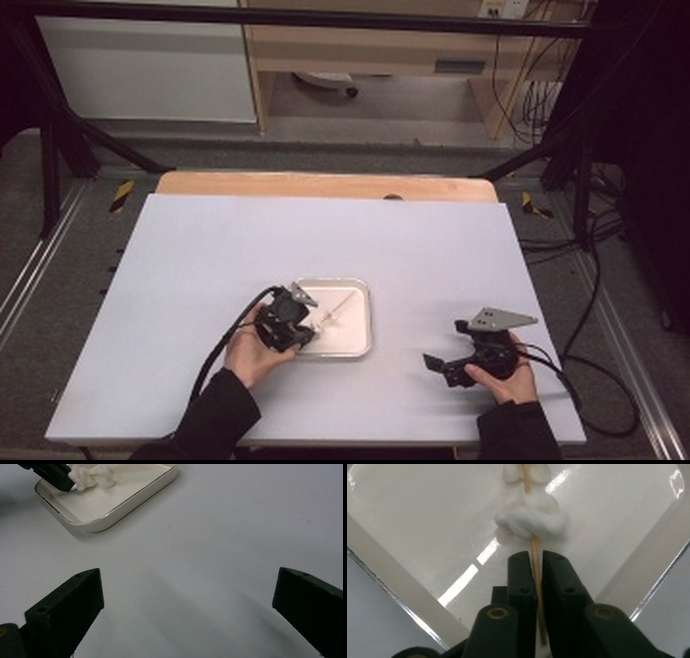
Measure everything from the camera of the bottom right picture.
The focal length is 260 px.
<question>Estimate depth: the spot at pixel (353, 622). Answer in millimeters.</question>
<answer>Around 107 millimeters.</answer>
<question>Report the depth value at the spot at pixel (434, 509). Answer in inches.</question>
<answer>The spot at pixel (434, 509) sits about 5 inches away.</answer>
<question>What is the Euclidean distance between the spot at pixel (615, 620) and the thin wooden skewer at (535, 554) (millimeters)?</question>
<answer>It's about 44 millimeters.</answer>
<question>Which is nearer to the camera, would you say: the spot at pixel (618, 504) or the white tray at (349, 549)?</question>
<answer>Closer: the white tray at (349, 549)</answer>
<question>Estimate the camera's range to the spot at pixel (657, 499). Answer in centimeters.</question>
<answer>It's 13 centimeters away.</answer>
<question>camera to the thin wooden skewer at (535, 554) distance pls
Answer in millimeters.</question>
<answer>Estimated at 101 millimeters.</answer>
